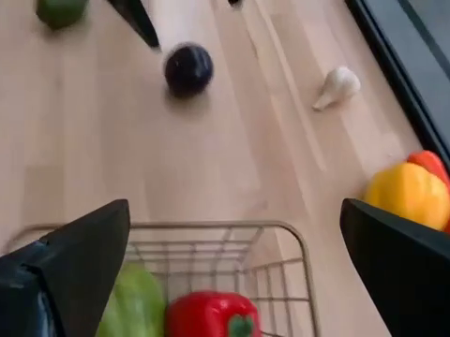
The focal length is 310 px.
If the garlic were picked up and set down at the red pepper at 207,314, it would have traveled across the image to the left.
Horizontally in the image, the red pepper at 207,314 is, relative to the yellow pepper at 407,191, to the left.
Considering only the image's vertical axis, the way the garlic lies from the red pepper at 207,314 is up.
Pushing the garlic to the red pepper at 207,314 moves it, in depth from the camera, closer
